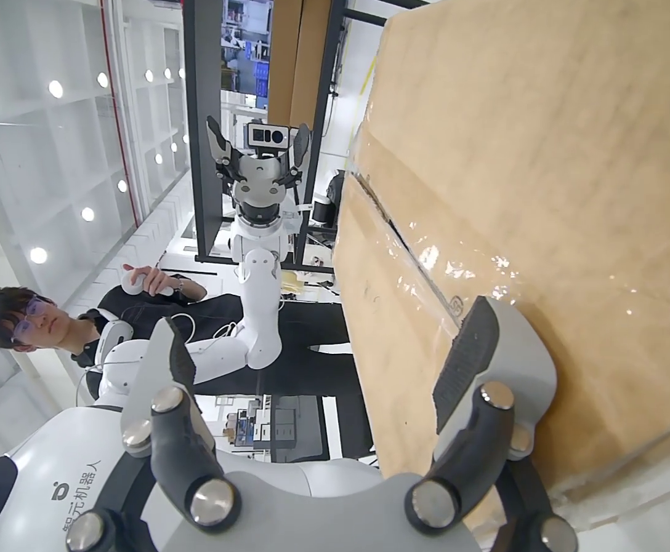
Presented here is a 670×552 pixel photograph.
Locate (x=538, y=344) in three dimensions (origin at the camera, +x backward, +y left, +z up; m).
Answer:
(-0.079, -0.055, -0.020)

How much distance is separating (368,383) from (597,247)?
0.19m

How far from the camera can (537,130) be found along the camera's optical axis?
0.299ft

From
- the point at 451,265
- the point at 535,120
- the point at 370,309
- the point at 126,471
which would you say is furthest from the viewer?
the point at 370,309

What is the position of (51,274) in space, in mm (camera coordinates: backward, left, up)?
(-3703, 3722, 2)

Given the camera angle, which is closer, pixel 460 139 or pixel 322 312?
pixel 460 139

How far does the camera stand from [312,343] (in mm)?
1015

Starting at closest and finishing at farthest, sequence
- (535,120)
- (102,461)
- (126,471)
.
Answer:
(126,471), (535,120), (102,461)

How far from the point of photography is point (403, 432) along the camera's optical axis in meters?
0.17

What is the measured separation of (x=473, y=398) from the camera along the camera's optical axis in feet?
0.24

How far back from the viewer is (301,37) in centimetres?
73.7

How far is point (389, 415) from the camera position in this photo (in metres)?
0.19

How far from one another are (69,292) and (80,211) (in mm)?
1165

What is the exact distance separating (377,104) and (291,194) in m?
0.24

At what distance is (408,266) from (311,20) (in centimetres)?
83.4

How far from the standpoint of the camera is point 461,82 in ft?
0.48

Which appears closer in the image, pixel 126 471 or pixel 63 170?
pixel 126 471

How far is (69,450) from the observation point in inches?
13.36

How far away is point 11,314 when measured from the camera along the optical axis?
81.0 centimetres

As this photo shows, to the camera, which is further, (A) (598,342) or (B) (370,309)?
(B) (370,309)

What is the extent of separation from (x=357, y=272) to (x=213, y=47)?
888 millimetres

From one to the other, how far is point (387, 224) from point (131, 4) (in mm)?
5849

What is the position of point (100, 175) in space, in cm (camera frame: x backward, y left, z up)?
(-436.7, 355.9, 149.5)
